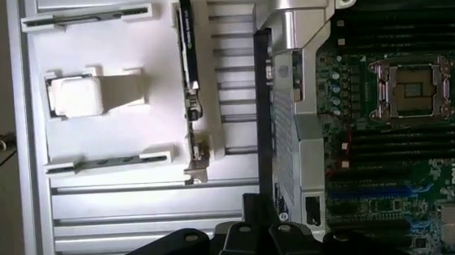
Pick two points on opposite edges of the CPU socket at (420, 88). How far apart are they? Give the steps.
Real size ~ 8.5 cm
Endpoints: (377, 90), (449, 87)
Apparent size = sqrt((449 - 377)**2 + (90 - 87)**2) = 72 px
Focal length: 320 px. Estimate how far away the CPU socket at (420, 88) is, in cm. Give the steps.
Distance = focal length * real size / apparent size = 320 * 8.5 / 72 = 37.8 cm
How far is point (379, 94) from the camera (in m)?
0.363
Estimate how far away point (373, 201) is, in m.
0.372
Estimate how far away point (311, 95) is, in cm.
22.9
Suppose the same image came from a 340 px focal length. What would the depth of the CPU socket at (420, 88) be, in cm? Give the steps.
Distance = focal length * real size / apparent size = 340 * 8.5 / 72 = 40.1 cm
